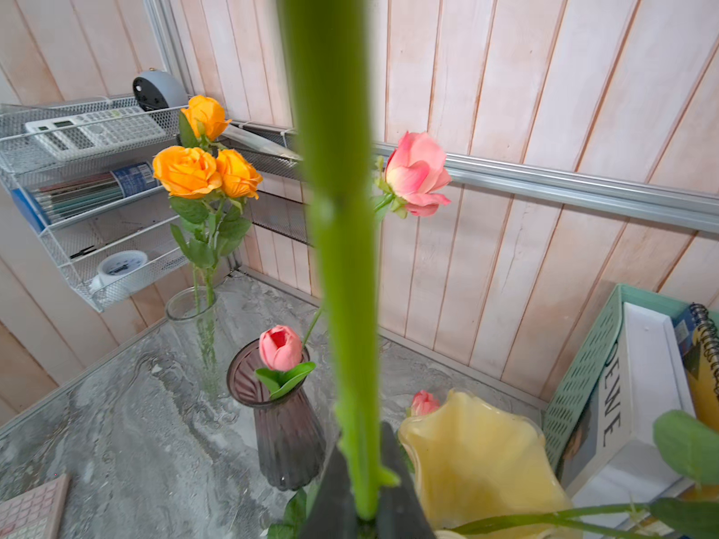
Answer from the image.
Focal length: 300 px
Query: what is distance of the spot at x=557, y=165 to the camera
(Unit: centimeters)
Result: Roughly 40.4 centimeters.
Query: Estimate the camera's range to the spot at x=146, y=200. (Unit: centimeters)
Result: Roughly 65.4 centimeters.
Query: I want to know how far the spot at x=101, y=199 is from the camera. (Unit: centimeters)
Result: Roughly 55.2 centimeters.
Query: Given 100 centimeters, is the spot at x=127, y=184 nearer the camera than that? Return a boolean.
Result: True
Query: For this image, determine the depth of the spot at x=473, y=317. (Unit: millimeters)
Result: Roughly 595 millimeters.
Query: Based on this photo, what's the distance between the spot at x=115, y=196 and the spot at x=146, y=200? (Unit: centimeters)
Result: Roughly 8.7 centimeters.
